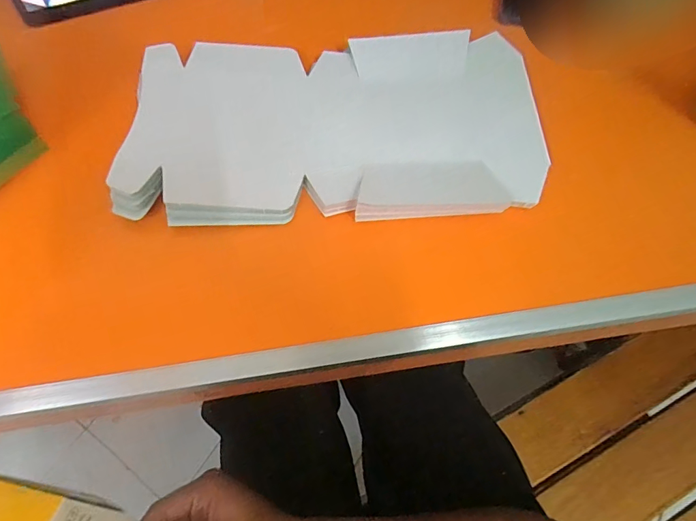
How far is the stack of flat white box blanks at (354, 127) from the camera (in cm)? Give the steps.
Edges: (107, 176), (550, 154)
Physical size: about 35.7 cm
Size in pixels = sqrt((550 - 107)^2 + (176 - 154)^2) = 444 px
Focal length: about 430 px
Depth = focal length * physical size / size in pixels = 430 * 35.7 / 444 = 34.6 cm
